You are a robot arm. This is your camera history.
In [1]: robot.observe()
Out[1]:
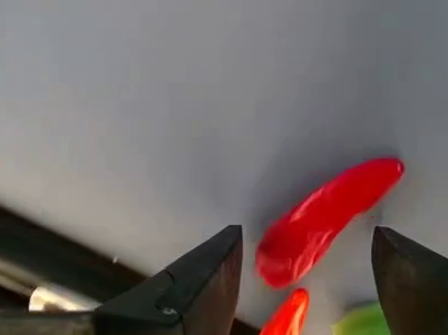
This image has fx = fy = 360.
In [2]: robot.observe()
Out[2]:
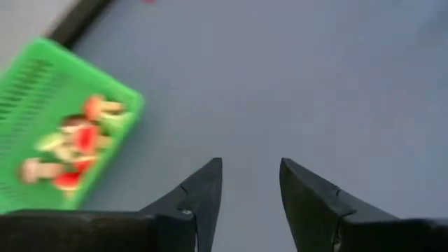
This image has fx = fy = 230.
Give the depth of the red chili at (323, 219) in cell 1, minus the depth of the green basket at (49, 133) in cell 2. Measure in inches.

-5 inches.

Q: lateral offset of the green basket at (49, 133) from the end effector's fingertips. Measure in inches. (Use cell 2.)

8 inches to the left.

